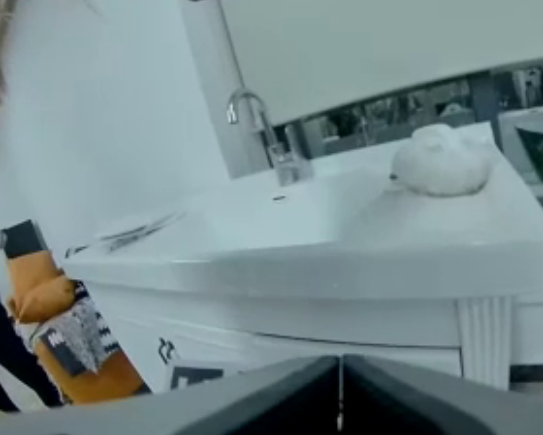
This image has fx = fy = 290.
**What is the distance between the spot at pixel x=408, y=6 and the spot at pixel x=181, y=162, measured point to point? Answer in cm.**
91.4 centimeters

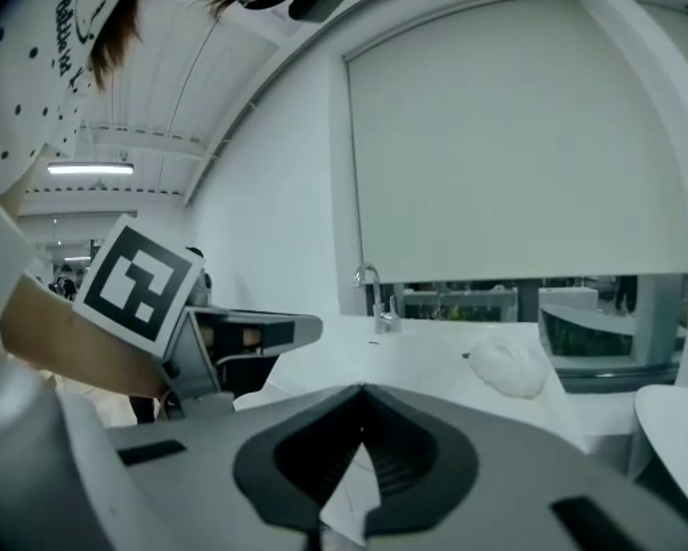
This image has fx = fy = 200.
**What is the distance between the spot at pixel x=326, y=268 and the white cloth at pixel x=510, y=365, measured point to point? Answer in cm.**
82.3 centimeters

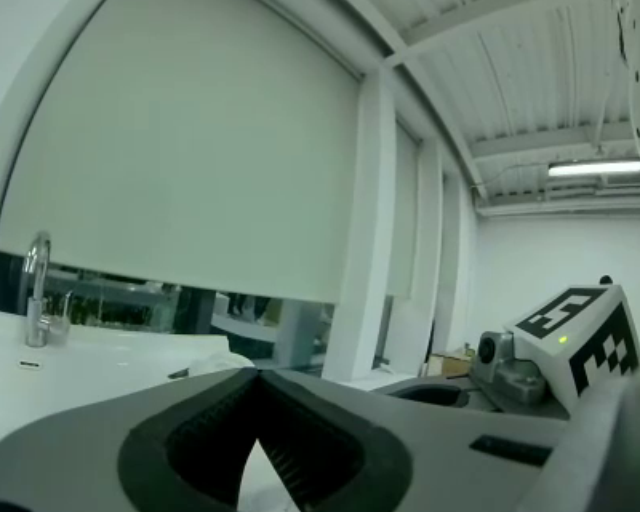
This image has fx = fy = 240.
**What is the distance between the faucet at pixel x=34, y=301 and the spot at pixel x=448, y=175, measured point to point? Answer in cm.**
359.5 centimeters

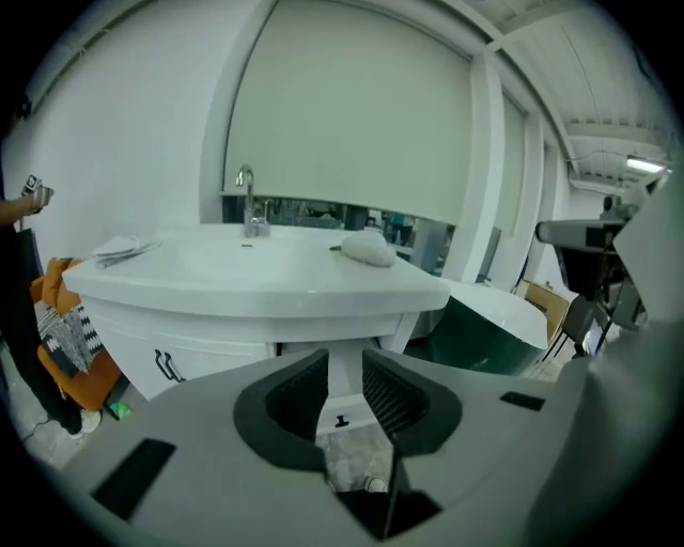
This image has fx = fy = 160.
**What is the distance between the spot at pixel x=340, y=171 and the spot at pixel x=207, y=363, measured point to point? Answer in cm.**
94.1 centimeters

